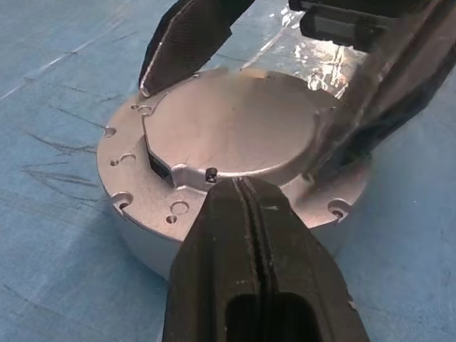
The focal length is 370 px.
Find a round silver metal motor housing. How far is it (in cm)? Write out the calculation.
Location: (224, 125)
Edges: (110, 199), (316, 132)
Span in pixels = sqrt((316 - 110)**2 + (199 - 132)**2) = 217 px
Real span ~ 6.8 cm
Distance = focal length * real span / span in pixels = 370 * 6.8 / 217 = 11.6 cm
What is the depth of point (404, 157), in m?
0.176
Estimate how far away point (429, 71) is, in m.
0.095
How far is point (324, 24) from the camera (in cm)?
14.6
